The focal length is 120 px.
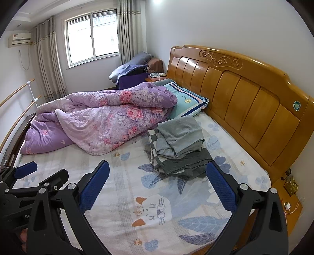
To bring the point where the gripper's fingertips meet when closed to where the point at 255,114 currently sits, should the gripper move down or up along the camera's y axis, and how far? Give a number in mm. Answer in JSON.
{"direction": "up", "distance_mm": 120}

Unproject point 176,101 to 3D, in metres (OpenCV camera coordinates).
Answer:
(0.151, -0.203, 0.937)

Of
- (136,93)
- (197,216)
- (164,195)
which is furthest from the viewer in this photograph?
(136,93)

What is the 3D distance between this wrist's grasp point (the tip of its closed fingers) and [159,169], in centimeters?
54.5

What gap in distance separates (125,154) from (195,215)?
1.823 ft

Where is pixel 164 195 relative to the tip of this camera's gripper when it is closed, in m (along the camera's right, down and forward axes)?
(0.040, 0.308, 0.418)

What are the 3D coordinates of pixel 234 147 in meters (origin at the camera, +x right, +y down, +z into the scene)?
(0.558, 0.146, 0.730)

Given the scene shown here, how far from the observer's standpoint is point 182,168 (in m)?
0.60

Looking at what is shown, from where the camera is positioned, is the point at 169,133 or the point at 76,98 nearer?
the point at 169,133

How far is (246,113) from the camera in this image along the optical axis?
65.8cm

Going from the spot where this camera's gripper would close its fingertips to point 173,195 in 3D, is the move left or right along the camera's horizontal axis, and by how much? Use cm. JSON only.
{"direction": "right", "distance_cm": 8.5}

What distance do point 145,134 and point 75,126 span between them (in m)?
0.56

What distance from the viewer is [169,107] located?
1.01 metres

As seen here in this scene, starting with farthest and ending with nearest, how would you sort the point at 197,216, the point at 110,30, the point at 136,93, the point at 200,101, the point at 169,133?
1. the point at 110,30
2. the point at 200,101
3. the point at 136,93
4. the point at 169,133
5. the point at 197,216

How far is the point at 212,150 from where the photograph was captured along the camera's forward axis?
741mm

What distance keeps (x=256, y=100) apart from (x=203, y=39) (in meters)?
0.85

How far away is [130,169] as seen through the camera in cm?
67.4

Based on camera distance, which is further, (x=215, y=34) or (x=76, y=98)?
(x=76, y=98)

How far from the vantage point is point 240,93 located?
67.9 centimetres

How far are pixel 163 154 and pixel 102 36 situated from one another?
3.20 meters

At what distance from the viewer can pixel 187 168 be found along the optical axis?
60.2cm

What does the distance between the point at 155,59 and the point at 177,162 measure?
7.055 feet

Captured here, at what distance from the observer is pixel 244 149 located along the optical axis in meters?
0.71

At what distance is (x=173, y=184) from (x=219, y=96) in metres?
0.75

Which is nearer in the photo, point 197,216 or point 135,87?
point 197,216

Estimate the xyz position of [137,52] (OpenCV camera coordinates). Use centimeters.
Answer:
(-48.9, -192.1, 263.3)

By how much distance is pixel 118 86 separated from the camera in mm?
2087
